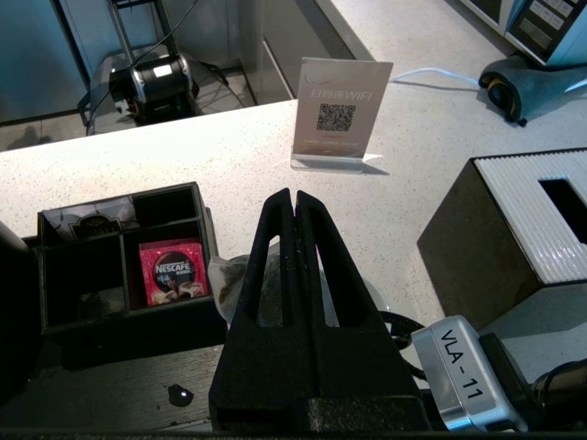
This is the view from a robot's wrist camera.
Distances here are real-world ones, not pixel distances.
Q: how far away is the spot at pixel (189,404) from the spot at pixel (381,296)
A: 23.6 centimeters
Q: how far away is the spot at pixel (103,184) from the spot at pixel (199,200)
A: 20.7 centimeters
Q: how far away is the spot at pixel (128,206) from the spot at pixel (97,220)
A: 3.6 centimeters
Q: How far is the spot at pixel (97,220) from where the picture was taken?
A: Estimated at 39.7 centimeters.
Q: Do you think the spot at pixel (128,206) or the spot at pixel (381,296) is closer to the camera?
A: The spot at pixel (128,206).
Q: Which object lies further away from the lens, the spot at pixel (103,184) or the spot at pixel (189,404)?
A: The spot at pixel (103,184) is more distant.
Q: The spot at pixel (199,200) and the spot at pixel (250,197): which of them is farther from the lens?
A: The spot at pixel (250,197) is further.
